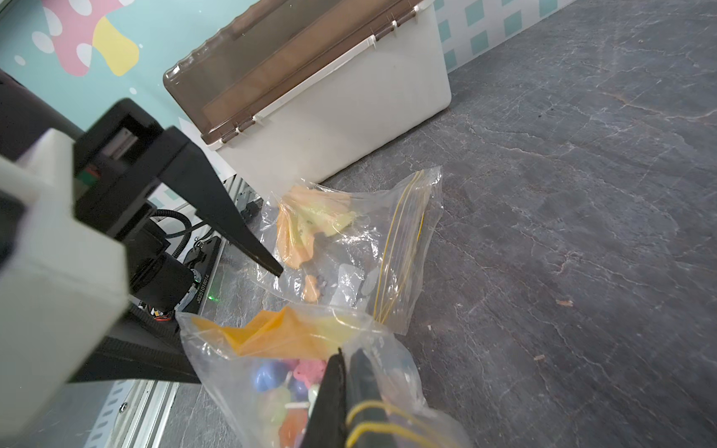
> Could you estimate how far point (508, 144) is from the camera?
0.310 m
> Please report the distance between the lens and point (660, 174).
0.221 m
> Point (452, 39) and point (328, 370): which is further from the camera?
Point (452, 39)
